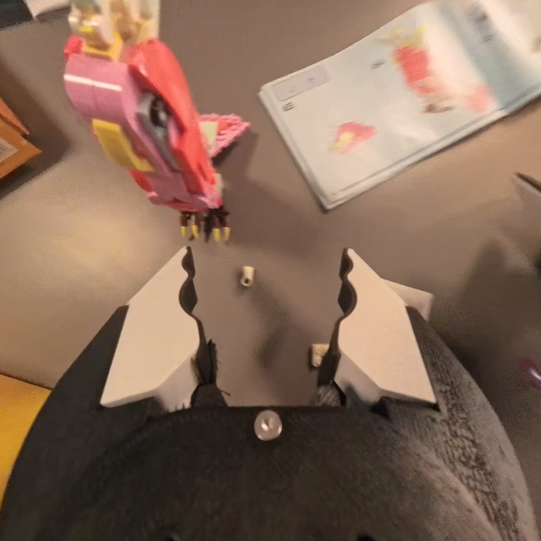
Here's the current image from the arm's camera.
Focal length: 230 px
Query: Which has the larger depth value, the grey table at (73, 263) or the Lego bird model at (152, 122)?
Result: the grey table
Query: Estimate the real-world distance between the booklet at (395, 117) and the grey table at (73, 263).
Result: about 30.4 centimeters
Query: Give the depth of the booklet at (395, 117) relative to the camera.
Result: about 20.8 centimeters
Query: The orange box at (11, 146) — depth?
Result: about 16.7 centimeters
Query: What distance is the pink wedge plate at (226, 132) from the camera at?
Result: about 17.9 centimeters
Query: How far is point (383, 384) from where the picture was taken?
Result: about 6.2 centimeters
Query: How far off is the Lego bird model at (152, 122) from point (383, 384)?
Result: about 10.8 centimeters
